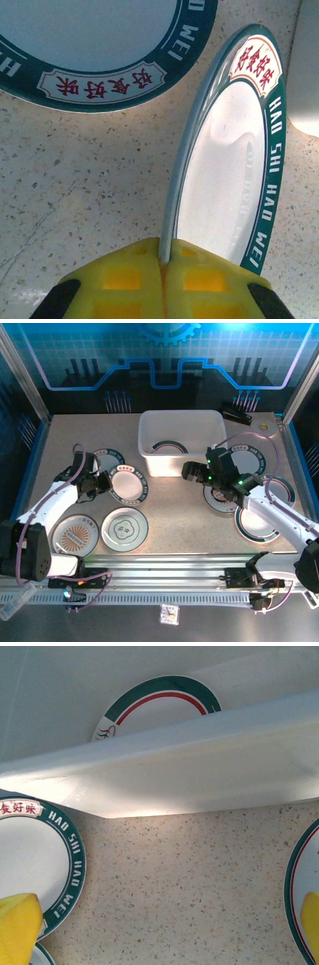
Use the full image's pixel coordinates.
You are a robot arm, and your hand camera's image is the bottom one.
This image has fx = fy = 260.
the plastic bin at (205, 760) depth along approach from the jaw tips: 7cm
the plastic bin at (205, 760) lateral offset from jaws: 2cm right
